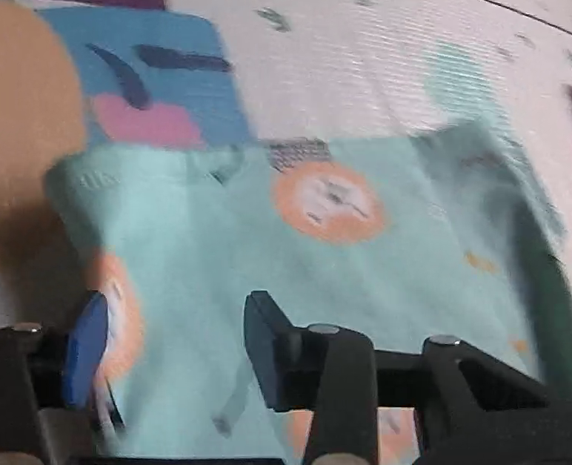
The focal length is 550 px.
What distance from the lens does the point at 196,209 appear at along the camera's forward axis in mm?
258

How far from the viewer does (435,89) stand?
0.425m

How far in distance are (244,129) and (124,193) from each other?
0.099 m

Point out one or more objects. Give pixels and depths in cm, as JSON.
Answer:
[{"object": "mint lion-print garment", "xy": [330, 248], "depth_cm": 28.8}, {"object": "play mat", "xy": [324, 10], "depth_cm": 41.2}]

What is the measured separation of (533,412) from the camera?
0.074m

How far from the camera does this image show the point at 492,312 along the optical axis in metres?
0.319

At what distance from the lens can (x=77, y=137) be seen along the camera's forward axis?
25.2 centimetres

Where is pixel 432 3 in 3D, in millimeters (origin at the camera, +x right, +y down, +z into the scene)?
(157, -226, 518)

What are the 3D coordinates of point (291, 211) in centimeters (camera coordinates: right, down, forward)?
(0.3, -1.1, 28.8)

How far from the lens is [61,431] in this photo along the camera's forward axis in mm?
185

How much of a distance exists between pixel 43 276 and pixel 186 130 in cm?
11.4

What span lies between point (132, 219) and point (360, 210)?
0.137m

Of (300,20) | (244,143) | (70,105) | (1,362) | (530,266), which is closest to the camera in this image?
(1,362)

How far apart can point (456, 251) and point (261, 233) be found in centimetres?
13.3

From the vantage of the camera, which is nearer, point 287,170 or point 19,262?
point 19,262

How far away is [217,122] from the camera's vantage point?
298mm

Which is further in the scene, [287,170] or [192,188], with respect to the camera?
[287,170]

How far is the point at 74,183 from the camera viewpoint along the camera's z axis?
0.700ft
